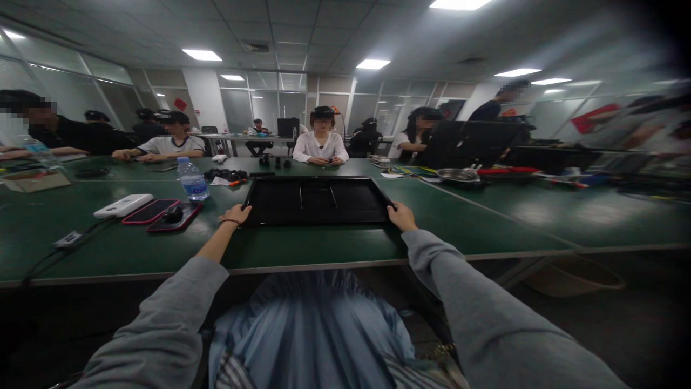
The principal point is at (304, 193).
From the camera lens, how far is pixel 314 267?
0.319 meters

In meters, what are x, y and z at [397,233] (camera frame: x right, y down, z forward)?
(0.252, 0.144, 0.454)

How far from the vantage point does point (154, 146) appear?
1672mm

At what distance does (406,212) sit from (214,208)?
61.2cm

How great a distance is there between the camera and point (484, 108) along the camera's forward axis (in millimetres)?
2200

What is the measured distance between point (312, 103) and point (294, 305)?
6610 millimetres

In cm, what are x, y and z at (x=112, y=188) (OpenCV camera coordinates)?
(-111.2, -4.0, 96.4)

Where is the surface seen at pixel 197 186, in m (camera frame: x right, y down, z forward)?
(-0.397, -0.036, 0.619)

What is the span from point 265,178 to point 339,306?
575 millimetres

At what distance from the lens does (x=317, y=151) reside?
1555mm

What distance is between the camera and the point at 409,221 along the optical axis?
43.9 centimetres

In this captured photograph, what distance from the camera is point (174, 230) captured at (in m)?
0.443

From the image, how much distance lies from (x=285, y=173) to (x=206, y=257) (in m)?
0.918

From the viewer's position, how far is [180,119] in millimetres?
1597

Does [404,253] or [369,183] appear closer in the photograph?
[404,253]

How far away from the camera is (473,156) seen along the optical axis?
118.3cm

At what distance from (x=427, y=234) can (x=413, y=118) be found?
1747mm

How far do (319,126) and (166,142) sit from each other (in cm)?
155.0

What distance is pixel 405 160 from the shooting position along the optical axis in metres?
1.794
